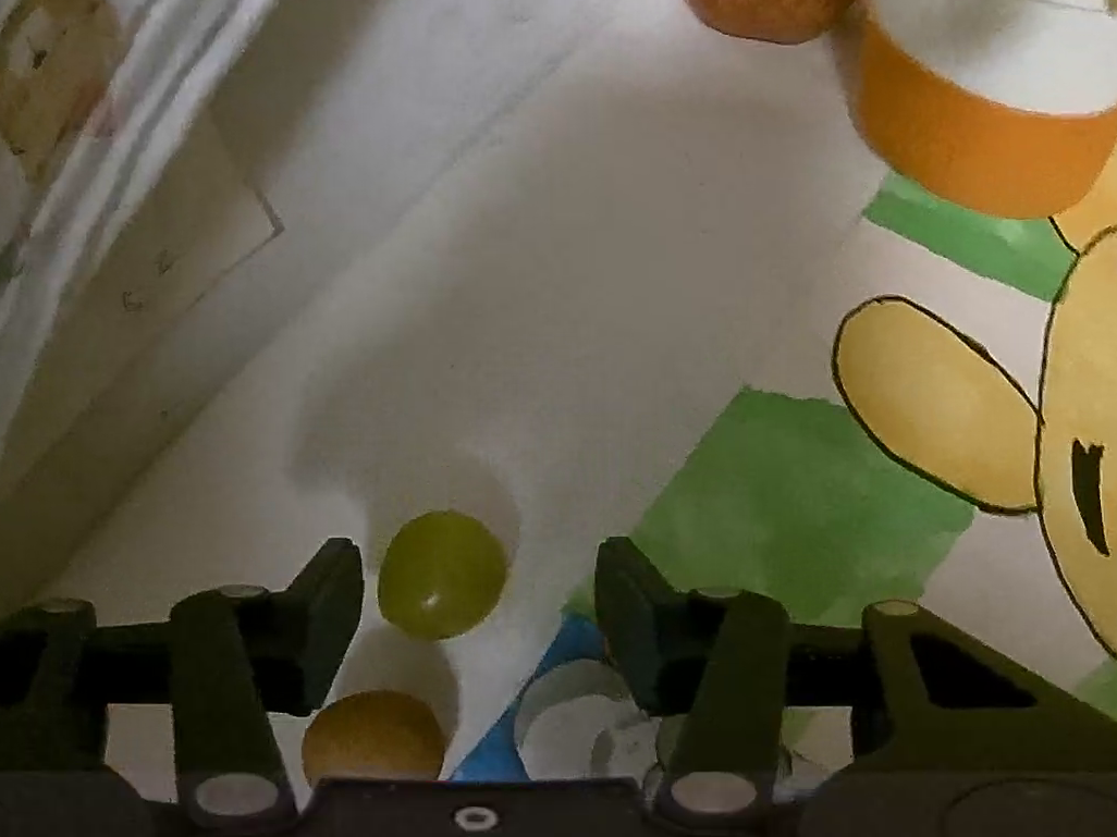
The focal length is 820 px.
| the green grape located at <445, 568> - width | 0.024 metres |
